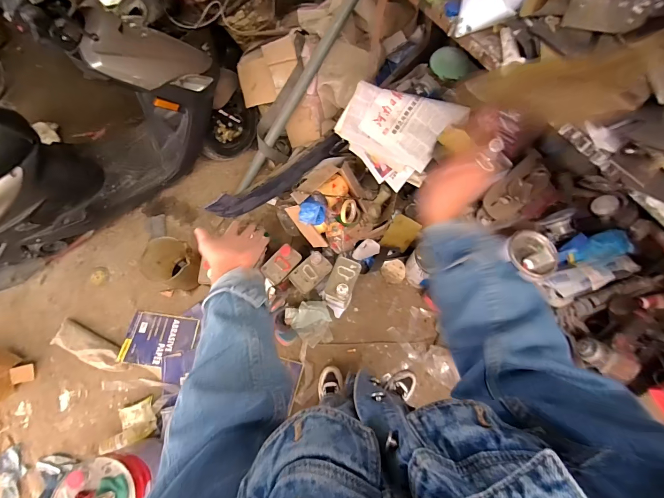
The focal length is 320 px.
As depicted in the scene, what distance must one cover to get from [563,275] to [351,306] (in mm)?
814

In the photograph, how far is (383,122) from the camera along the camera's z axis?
106.3cm

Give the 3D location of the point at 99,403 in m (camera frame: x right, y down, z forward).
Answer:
(-0.990, 0.659, 1.353)

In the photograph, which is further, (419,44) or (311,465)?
(419,44)

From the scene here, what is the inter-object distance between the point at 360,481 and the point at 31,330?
1873mm

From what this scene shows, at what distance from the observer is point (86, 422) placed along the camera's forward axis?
133.5 cm

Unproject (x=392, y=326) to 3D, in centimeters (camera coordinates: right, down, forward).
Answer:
(27.7, 35.2, 144.8)

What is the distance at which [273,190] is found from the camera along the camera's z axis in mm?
1379

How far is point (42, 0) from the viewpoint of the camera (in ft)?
2.454

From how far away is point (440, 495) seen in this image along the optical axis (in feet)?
0.654

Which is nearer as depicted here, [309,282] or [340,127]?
[340,127]

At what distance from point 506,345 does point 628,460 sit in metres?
0.149

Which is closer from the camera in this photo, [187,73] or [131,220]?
[187,73]

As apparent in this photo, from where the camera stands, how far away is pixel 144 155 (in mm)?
1460

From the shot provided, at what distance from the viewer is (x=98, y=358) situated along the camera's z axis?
4.589ft

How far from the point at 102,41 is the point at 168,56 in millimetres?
211

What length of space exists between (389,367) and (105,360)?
1249 mm

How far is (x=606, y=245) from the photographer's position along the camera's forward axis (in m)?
0.964

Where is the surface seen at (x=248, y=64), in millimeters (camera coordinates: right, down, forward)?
(-364, -800, 1381)

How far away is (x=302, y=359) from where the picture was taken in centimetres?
139.6

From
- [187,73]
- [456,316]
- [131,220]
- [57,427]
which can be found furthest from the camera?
[131,220]

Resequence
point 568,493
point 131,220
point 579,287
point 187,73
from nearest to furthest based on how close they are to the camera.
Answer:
point 568,493
point 579,287
point 187,73
point 131,220

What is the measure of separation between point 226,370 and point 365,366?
1133 millimetres
